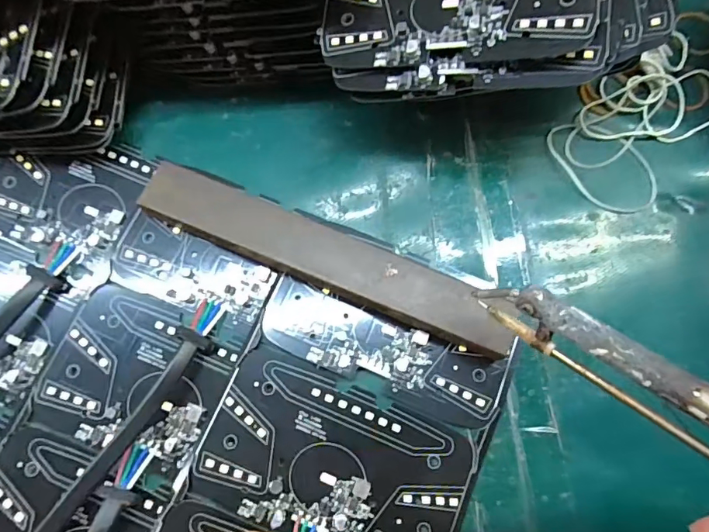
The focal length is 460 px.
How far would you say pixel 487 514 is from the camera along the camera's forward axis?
0.229m

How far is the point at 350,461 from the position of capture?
23.3 cm

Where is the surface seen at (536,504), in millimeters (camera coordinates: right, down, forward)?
(91, 120, 232)

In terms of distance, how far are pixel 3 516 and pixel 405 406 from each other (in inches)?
8.07

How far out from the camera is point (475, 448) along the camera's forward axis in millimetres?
236

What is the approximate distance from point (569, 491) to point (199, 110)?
29.6 centimetres

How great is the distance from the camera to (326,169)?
278 millimetres

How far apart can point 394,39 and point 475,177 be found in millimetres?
91

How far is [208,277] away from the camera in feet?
0.847

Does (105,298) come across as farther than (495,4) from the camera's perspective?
Yes

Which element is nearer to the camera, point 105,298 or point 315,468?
point 315,468

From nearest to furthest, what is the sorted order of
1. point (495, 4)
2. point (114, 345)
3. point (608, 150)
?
point (495, 4)
point (114, 345)
point (608, 150)

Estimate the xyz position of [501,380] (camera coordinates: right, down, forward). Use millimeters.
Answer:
(77, 60, 242)

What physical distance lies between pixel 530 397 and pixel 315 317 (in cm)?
12.2

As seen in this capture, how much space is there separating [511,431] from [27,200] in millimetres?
299

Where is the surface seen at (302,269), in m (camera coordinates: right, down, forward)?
(-0.027, 0.002, 0.241)

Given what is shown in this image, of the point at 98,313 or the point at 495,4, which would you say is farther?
the point at 98,313

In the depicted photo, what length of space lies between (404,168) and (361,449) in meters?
0.158

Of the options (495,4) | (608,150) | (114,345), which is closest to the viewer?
(495,4)

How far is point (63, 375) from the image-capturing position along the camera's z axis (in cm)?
24.3

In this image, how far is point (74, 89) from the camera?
0.812 ft

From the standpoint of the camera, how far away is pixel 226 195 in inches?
10.16

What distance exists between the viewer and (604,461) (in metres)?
0.239
